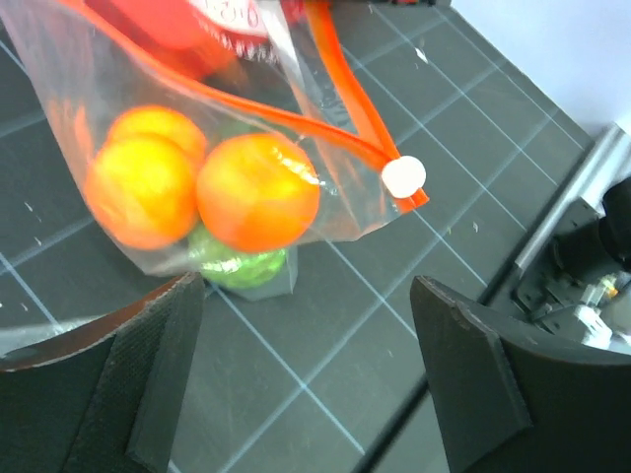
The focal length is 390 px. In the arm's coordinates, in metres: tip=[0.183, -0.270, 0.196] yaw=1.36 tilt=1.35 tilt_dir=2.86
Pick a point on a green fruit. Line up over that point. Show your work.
Green fruit: pixel (235, 270)
Where the gripper would land: (244, 359)
Offset right in the picture ≈ -0.018 m
Offset up in the picture ≈ 0.049 m
Picture right, in the arm's axes = (cos(yaw), sin(yaw)) = (cos(1.36), sin(1.36)) = (0.209, 0.978)
Picture up, in the arm's axes = (-sin(yaw), cos(yaw)) = (-0.978, 0.209)
Move = offset right · picture right + offset up · picture up = -0.018 · (0.209, 0.978) + 0.049 · (-0.978, 0.209) = (-0.052, -0.007) m
New position = tip + move = (0.183, -0.270) + (-0.052, -0.007) = (0.131, -0.277) m
Distance to move = √((-0.052)² + (-0.007)²) = 0.052 m
Lined up before the move (within 0.02 m)? 0.052 ≥ 0.02, so no
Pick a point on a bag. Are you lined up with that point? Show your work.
Bag: pixel (193, 187)
Where the gripper would land: (244, 359)
Offset right in the picture ≈ -0.050 m
Offset up in the picture ≈ 0.078 m
Picture right, in the arm's axes = (cos(yaw), sin(yaw)) = (cos(1.36), sin(1.36)) = (0.209, 0.978)
Picture up, in the arm's axes = (-sin(yaw), cos(yaw)) = (-0.978, 0.209)
Move = offset right · picture right + offset up · picture up = -0.050 · (0.209, 0.978) + 0.078 · (-0.978, 0.209) = (-0.087, -0.033) m
New position = tip + move = (0.183, -0.270) + (-0.087, -0.033) = (0.096, -0.303) m
Distance to move = √((-0.087)² + (-0.033)²) = 0.093 m
Lined up (within 0.02 m)? 0.093 ≥ 0.02, so no
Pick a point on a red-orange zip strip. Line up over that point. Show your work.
Red-orange zip strip: pixel (371, 128)
Where the gripper would land: (244, 359)
Offset right in the picture ≈ 0.023 m
Offset up in the picture ≈ 0.066 m
Picture right, in the arm's axes = (cos(yaw), sin(yaw)) = (cos(1.36), sin(1.36)) = (0.209, 0.978)
Picture up, in the arm's axes = (-sin(yaw), cos(yaw)) = (-0.978, 0.209)
Move = offset right · picture right + offset up · picture up = 0.023 · (0.209, 0.978) + 0.066 · (-0.978, 0.209) = (-0.060, 0.036) m
New position = tip + move = (0.183, -0.270) + (-0.060, 0.036) = (0.123, -0.234) m
Distance to move = √((-0.060)² + 0.036²) = 0.070 m
Lined up before the move (within 0.02 m)? 0.070 ≥ 0.02, so no
